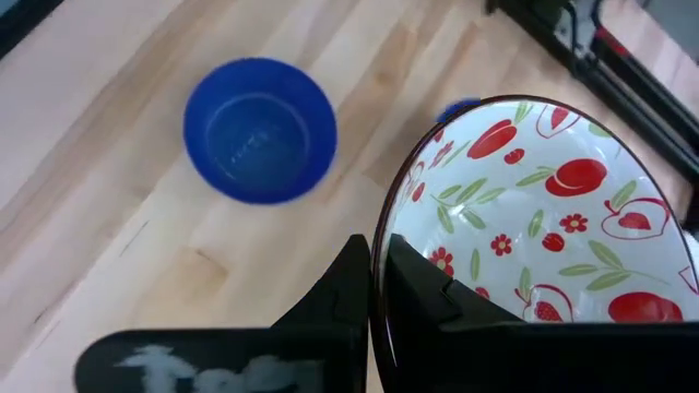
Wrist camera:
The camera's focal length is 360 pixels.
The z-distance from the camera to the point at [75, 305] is 26.4 cm.
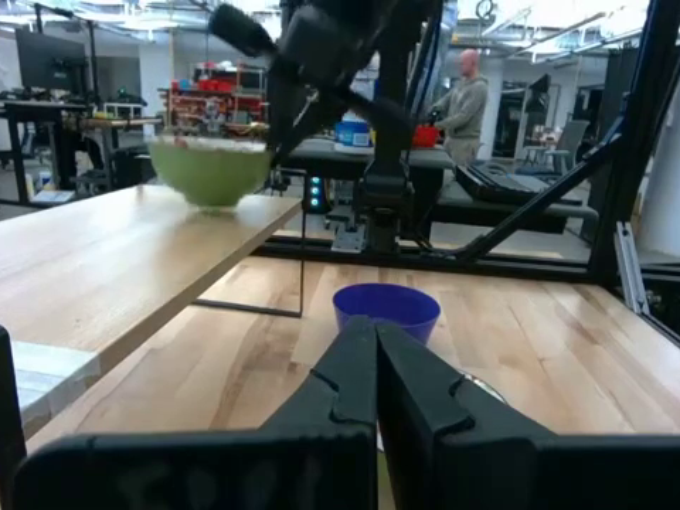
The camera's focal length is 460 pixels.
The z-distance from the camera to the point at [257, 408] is 39.2 cm.
